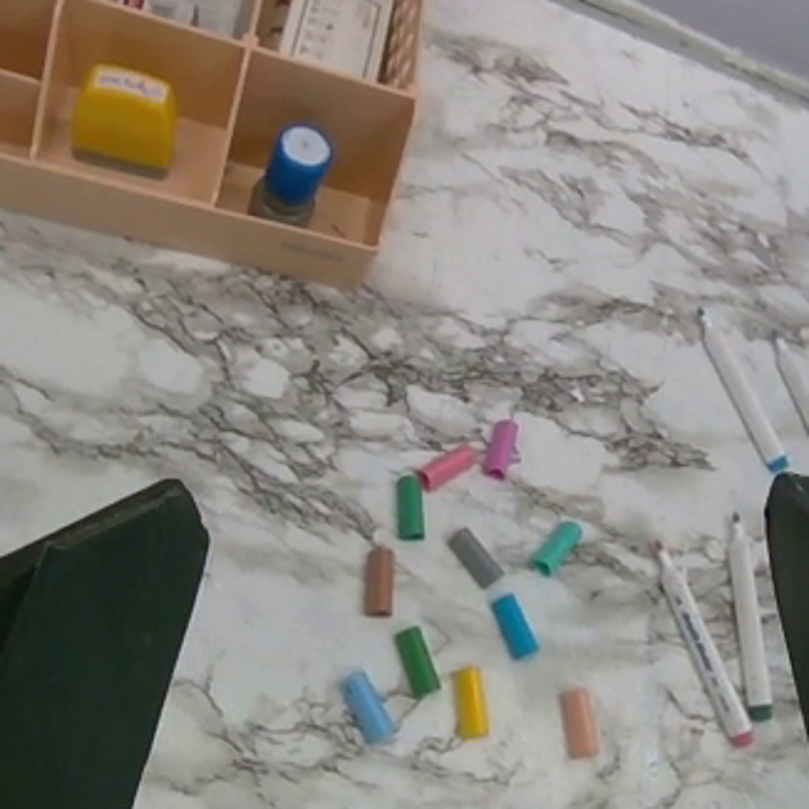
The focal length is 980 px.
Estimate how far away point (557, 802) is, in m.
0.447
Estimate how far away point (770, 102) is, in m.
0.739
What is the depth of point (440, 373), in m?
0.520
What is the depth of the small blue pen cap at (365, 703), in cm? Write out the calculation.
Real size ≈ 3.1 cm
Edges: (352, 675), (384, 740)
Size in the image = √((384 − 352)² + (740 − 675)²) = 72 px
Distance = focal length × real size / size in the image = 980 × 3.1 / 72 = 42.2 cm
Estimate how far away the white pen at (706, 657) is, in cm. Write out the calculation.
Real size ≈ 11.0 cm
Edges: (656, 544), (745, 746)
Size in the image = √((745 − 656)² + (746 − 544)²) = 221 px
Distance = focal length × real size / size in the image = 980 × 11.0 / 221 = 48.8 cm
